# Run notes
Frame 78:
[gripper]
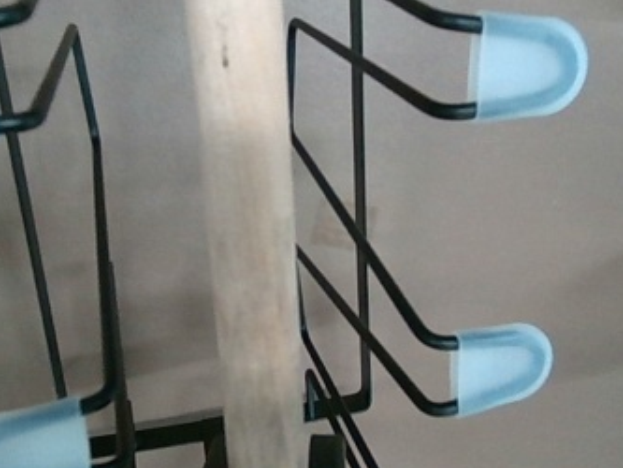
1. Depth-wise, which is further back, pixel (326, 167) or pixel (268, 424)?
Pixel (326, 167)
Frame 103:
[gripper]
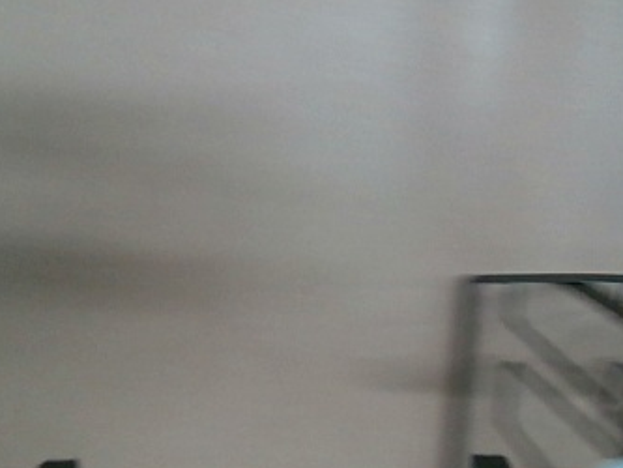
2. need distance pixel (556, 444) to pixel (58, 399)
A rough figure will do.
Approximately 31 cm
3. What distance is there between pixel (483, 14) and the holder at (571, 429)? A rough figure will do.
Approximately 27 cm
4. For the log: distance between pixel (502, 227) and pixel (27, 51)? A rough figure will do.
Approximately 28 cm
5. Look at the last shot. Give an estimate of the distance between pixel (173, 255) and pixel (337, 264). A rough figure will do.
Approximately 9 cm
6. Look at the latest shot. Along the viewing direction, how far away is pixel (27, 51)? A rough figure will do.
Approximately 37 cm
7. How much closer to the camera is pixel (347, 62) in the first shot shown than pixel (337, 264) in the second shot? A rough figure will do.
9 cm
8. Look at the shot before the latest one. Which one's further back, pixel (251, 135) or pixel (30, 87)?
Pixel (30, 87)
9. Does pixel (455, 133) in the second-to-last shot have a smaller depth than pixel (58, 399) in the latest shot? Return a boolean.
True
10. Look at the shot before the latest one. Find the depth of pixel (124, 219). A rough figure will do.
Approximately 32 cm
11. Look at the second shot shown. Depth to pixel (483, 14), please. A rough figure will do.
Approximately 40 cm
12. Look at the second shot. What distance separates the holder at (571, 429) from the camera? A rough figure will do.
Approximately 47 cm
